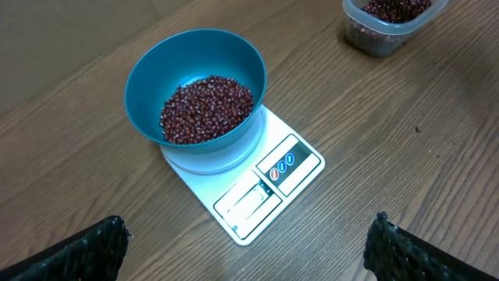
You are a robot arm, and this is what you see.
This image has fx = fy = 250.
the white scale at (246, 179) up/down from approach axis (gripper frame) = down 11 centimetres
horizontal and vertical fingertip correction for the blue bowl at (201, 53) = left 7 centimetres, up 3 centimetres
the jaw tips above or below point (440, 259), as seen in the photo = above
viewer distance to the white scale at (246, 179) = 32 centimetres
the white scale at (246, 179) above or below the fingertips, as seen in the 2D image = above
